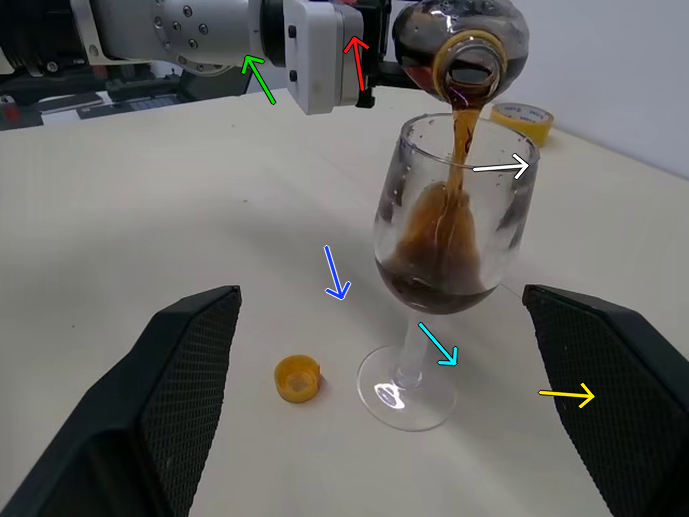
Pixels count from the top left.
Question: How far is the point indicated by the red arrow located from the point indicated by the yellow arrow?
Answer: It's about 199 mm.

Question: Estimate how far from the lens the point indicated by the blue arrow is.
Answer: That's 368 mm.

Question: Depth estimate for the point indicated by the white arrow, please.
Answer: Estimated at 182 mm.

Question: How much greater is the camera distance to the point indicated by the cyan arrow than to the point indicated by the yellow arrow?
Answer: It's 239 mm deeper.

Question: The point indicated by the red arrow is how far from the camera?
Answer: 215 mm.

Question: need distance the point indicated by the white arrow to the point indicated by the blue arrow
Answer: Somewhere around 215 mm.

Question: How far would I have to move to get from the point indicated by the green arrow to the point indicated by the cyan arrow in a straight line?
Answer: I'd say 253 mm.

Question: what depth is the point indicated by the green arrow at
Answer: It's roughly 260 mm from the lens.

